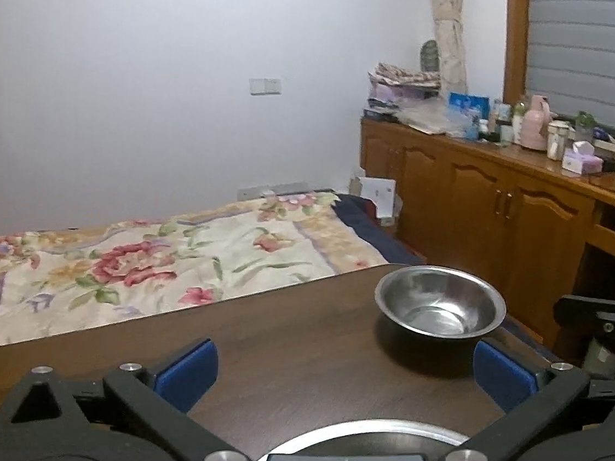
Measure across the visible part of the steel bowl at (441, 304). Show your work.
Actual span ~ 13.5 cm
Opposite edges: (375, 293), (504, 316)
Span in the image = sqrt((504 - 375)**2 + (316 - 293)**2) = 131 px
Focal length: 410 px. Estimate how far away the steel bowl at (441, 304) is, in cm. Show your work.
Distance = focal length * actual span / span in the image = 410 * 13.5 / 131 = 42.3 cm
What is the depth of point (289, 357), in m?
0.379
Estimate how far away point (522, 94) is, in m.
1.859
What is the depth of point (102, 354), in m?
0.351
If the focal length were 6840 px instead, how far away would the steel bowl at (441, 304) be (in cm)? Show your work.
Distance = focal length * actual span / span in the image = 6840 * 13.5 / 131 = 704.9 cm
